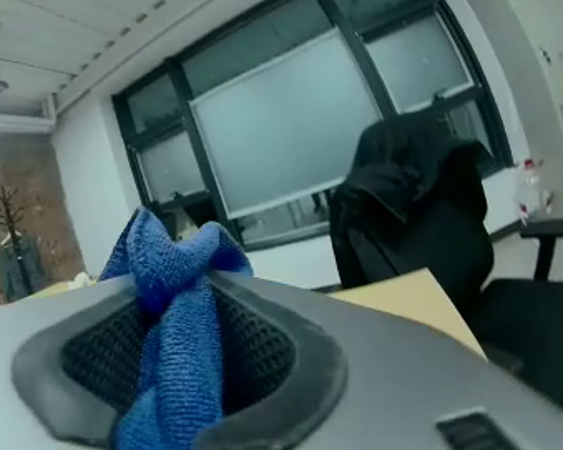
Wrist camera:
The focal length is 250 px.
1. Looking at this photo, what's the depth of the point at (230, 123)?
Maybe 2.33 metres.
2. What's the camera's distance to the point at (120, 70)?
It's about 1.91 metres away.
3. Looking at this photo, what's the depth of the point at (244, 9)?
Somewhere near 1.87 metres.
